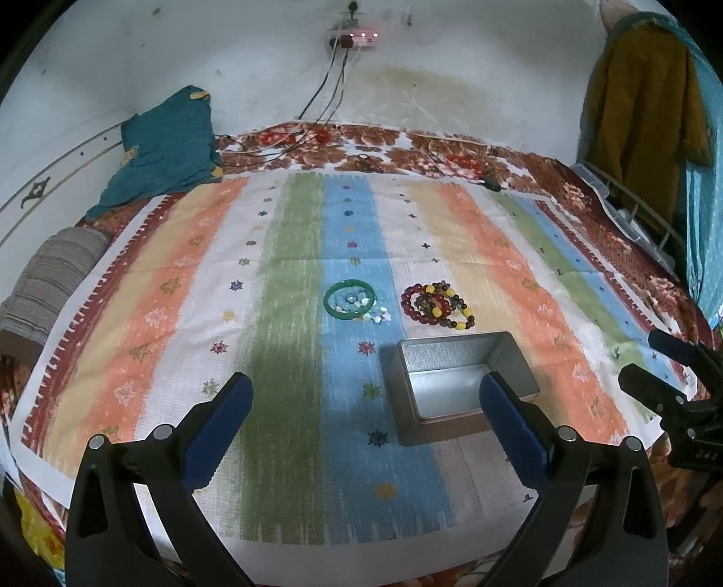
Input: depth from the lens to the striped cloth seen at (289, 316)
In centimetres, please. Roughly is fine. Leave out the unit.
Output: 36
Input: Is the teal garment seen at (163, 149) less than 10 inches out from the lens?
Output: no
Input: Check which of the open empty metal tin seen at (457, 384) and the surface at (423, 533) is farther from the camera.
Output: open empty metal tin seen at (457, 384)
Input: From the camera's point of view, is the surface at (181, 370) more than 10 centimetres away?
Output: yes
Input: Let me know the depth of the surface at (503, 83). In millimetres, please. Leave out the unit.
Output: 776
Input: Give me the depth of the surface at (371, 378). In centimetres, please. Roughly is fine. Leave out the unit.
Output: 31
